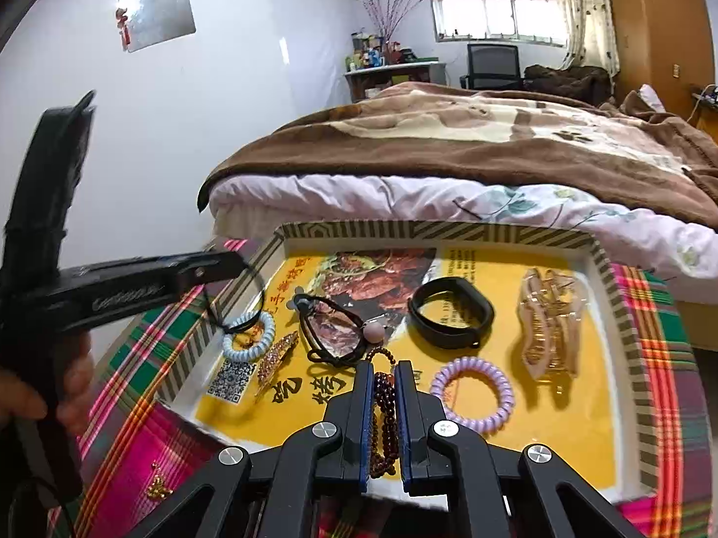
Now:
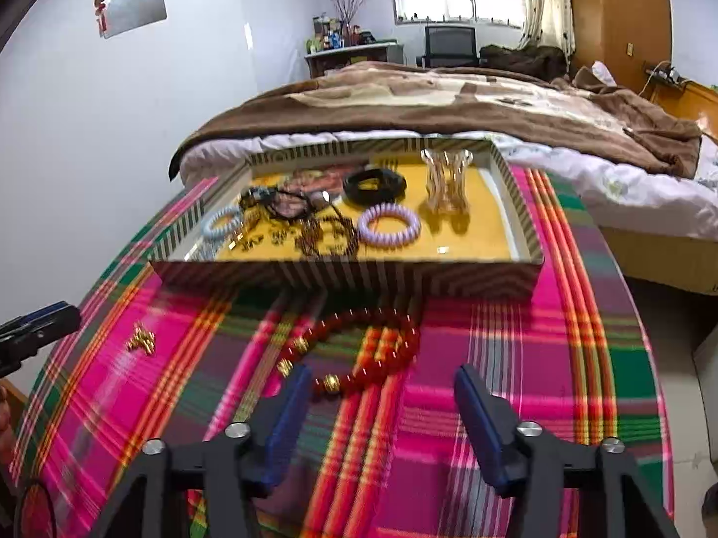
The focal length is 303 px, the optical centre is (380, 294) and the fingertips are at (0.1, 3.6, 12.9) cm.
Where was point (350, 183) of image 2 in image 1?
[416, 304]
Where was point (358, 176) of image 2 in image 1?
[426, 289]
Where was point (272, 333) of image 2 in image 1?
out of view
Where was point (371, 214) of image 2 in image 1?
[449, 372]
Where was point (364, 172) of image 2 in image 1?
[435, 282]
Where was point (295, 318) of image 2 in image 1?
[350, 531]
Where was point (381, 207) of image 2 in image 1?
[461, 361]
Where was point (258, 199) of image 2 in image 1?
[293, 312]
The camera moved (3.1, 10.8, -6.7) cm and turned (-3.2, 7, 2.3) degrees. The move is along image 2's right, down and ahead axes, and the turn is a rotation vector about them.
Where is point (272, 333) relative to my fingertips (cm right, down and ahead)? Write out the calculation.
In image 1: out of view, so can't triangulate
Estimated depth ≈ 19.4 cm
Right of the camera ≈ -7.3 cm
Down from the camera ≈ 2.6 cm
From the fingertips = (right, down, depth) − fingertips = (-7.3, 2.6, 19.4) − (0.1, 3.6, 12.9) = (-7.4, -1.0, 6.5) cm
Would closing now pinch that exact spot? no
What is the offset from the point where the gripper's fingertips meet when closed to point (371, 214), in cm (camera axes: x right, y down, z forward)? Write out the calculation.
In image 1: (449, 372)
Lens distortion: small
With the camera's turn undone = (449, 372) rotated by (3.2, -7, -2.3) degrees = (413, 351)
Disparity in y = 351 − 214 = 137 px
Pixels from centre = 351 − 294 = 57 px
Depth = (focal length × move down − pixels from centre × move ahead) / disparity = (303 × 10.8 − 57 × (-6.7)) / 137 = (3272.4 − (-381.9)) / 137 = 3654.3 / 137 = 26.7 cm
Right of the camera = (x − centre x) × depth / focal length = (371 − 380) × 26.7 / 303 = -0.8 cm
Down from the camera = (y − centre y) × depth / focal length = (214 − 294) × 26.7 / 303 = -7.0 cm
From the fingertips = (right, down, depth) − fingertips = (-0.8, -7.0, 26.7) − (0.1, 3.6, 12.9) = (-0.9, -10.6, 13.8) cm
Would closing now pinch that exact spot? no
